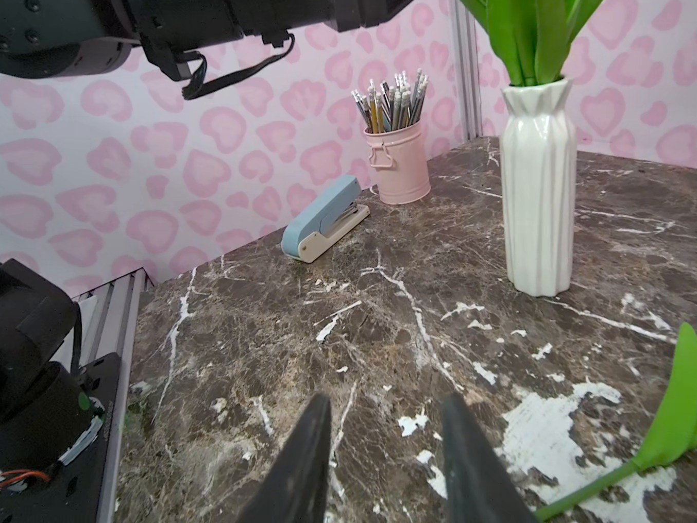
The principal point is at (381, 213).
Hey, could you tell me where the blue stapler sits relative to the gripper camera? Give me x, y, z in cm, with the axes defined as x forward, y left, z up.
(48.6, 8.4, -0.7)

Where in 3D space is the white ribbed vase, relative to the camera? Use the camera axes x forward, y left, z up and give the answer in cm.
(28.8, -12.8, 0.8)

